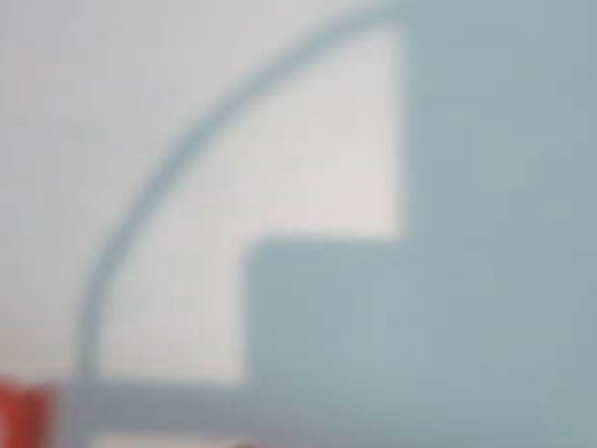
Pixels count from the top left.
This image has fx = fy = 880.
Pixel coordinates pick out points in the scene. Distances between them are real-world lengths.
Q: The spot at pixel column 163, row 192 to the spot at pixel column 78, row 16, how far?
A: Roughly 1.3 inches.
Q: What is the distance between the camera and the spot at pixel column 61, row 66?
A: Roughly 6.5 inches.
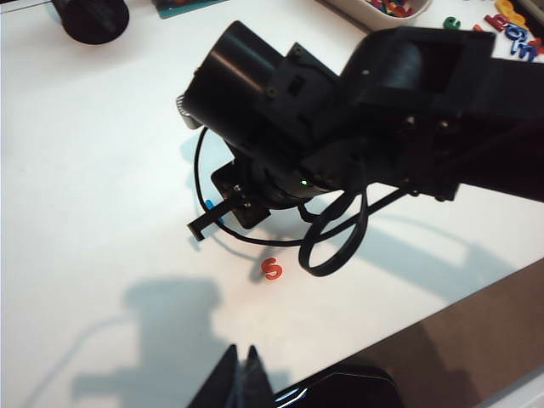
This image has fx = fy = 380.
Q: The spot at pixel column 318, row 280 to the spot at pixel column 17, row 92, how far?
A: Roughly 16.4 inches.
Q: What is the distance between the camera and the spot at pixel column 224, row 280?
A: Roughly 16.4 inches.
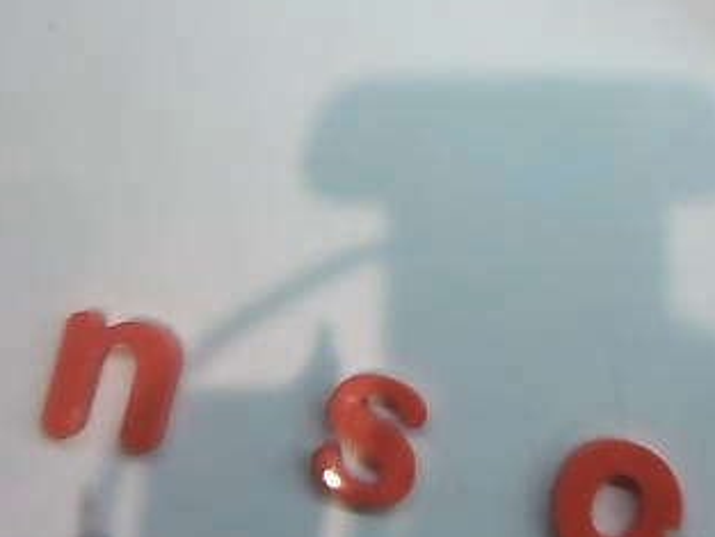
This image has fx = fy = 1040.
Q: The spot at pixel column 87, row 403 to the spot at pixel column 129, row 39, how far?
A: Roughly 2.9 inches.
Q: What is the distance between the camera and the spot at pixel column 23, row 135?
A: Roughly 8.7 inches.
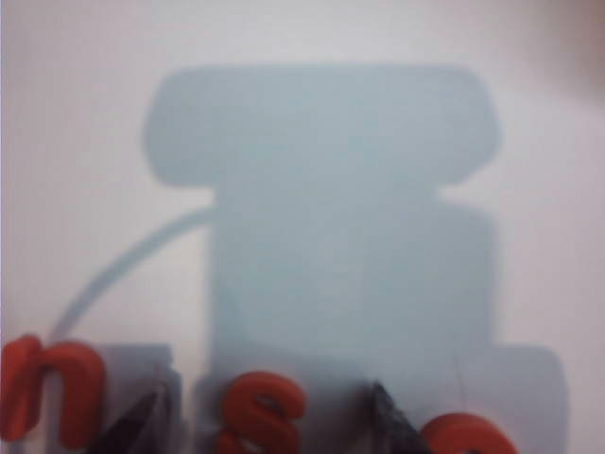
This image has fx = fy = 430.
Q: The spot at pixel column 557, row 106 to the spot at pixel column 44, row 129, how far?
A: Roughly 4.7 inches.
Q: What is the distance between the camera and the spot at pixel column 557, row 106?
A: Roughly 3.9 inches.
